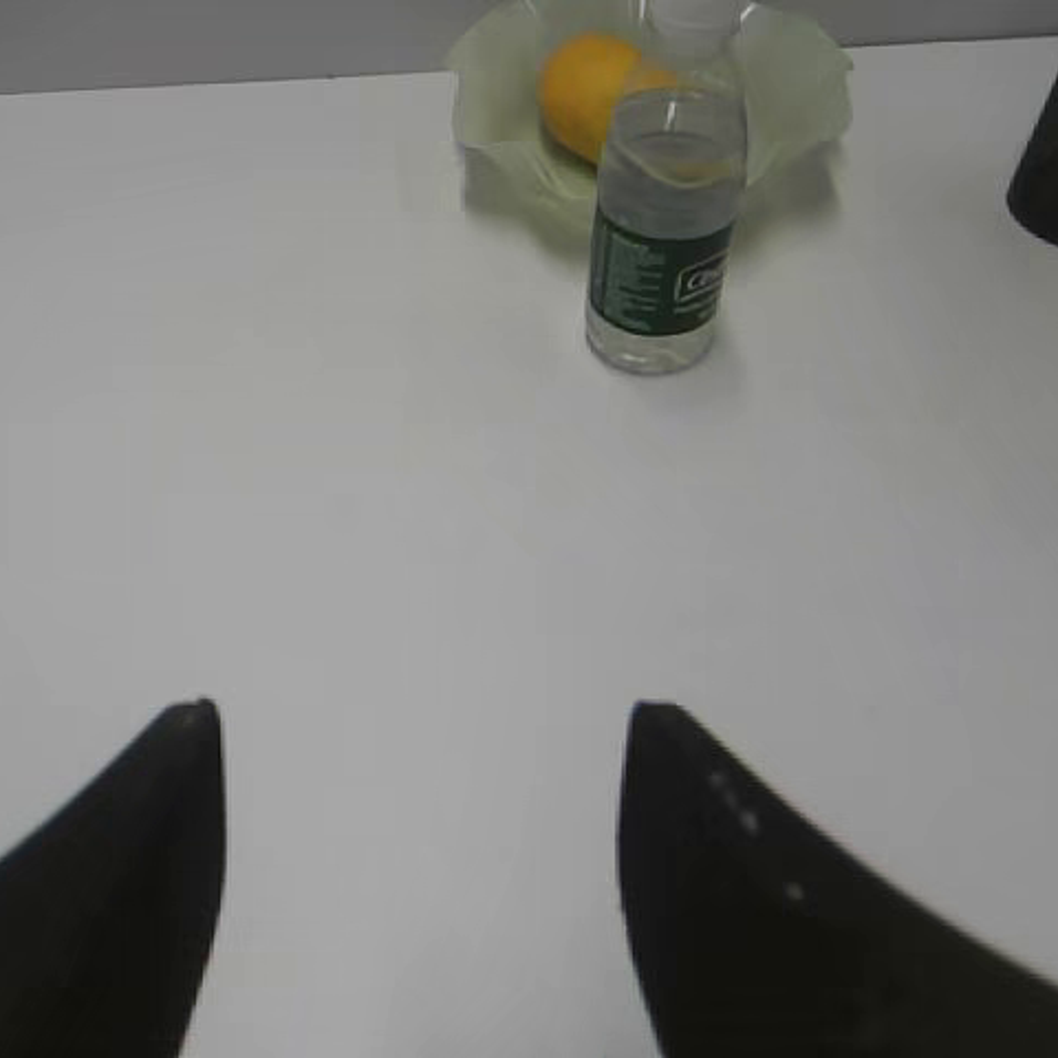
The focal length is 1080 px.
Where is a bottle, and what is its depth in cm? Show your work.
Location: (671, 181)
Edge pixels: (598, 178), (740, 192)
Size in pixels = sqrt((740 - 598)^2 + (192 - 178)^2) = 143 px
Real size ≈ 5.7 cm
Distance from the camera = focal length * real size / size in pixels = 1080 * 5.7 / 143 = 43.0 cm
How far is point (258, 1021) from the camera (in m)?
0.324
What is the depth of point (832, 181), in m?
0.591
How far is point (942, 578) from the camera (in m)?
0.416
